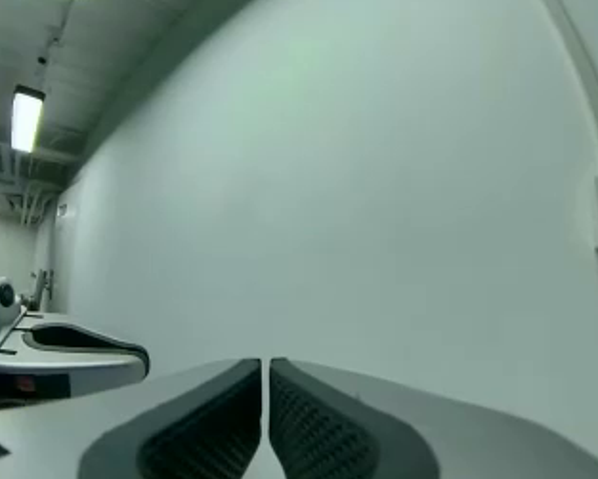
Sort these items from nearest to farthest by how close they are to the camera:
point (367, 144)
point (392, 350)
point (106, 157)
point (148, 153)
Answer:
1. point (392, 350)
2. point (367, 144)
3. point (148, 153)
4. point (106, 157)

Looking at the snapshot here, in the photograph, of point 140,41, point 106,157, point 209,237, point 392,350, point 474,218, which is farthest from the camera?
point 106,157

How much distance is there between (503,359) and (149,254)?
1.069m

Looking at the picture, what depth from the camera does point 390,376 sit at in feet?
1.418

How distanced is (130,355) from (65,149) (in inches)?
128.10

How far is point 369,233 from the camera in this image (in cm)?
48.2

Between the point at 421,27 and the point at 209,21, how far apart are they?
0.918 metres

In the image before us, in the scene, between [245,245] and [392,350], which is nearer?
[392,350]

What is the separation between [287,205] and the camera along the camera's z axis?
1.969 feet

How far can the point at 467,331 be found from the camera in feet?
1.226

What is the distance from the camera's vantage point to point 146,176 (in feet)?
3.660

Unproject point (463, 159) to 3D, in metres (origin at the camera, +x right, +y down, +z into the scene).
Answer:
(0.244, -0.114, 0.394)

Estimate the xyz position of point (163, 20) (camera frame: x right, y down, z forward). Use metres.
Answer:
(-0.690, -1.165, 1.176)

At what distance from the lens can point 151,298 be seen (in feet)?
3.147

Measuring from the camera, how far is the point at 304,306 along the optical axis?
0.551 metres

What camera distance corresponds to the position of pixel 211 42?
904 mm

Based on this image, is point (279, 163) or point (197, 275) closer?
point (279, 163)

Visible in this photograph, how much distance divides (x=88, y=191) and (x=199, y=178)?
162.8 centimetres

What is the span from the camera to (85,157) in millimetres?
2167

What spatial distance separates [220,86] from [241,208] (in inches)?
17.39

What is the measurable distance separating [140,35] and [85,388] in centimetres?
183.0

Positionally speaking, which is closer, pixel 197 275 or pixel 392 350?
pixel 392 350

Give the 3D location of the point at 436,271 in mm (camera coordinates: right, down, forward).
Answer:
(201, 48, 410)
